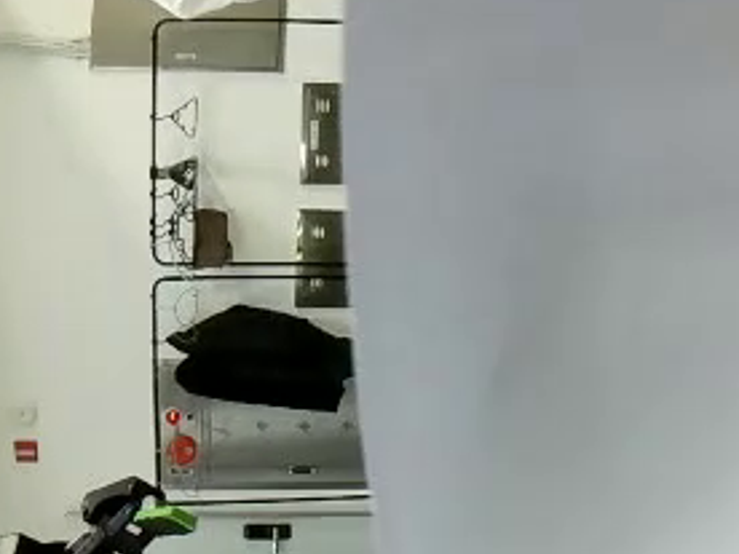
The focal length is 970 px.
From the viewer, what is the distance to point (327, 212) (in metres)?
4.472

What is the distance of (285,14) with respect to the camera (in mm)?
4256

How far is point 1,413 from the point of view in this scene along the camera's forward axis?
4.454 m

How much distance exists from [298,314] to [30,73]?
5.541 ft

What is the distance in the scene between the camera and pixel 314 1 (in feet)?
13.971

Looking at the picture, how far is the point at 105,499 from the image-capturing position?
60.0 centimetres

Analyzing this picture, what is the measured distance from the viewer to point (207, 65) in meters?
4.257

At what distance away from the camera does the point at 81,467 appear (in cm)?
456.6

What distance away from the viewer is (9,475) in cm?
452.1

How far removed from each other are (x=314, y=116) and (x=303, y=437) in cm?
157.7

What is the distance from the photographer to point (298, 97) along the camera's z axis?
4343 mm

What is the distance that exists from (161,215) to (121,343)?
2.106 feet

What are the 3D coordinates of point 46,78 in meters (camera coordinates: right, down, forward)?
(-1.465, -0.920, 4.194)

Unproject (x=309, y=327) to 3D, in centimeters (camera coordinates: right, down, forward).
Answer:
(-28.0, 23.4, 448.0)

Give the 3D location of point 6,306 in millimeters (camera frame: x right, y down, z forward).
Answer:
(-1713, 114, 4357)
